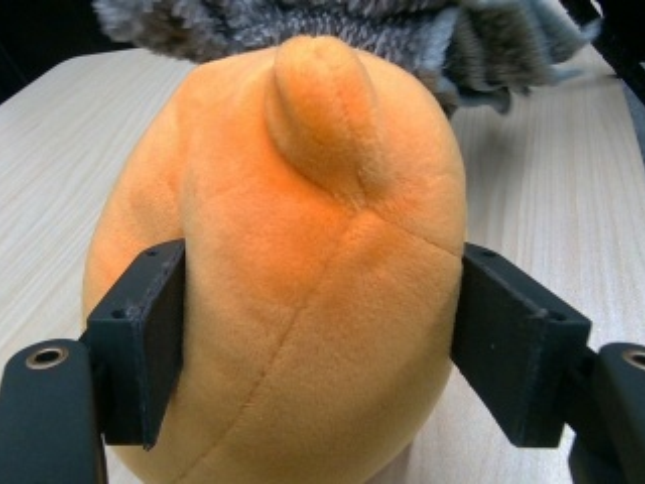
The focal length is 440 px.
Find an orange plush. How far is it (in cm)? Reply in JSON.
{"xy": [295, 166], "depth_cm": 7.8}
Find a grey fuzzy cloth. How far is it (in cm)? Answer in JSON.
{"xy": [482, 47], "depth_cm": 17.5}
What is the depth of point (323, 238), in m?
0.08
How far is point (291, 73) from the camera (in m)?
0.07
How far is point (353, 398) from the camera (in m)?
0.08
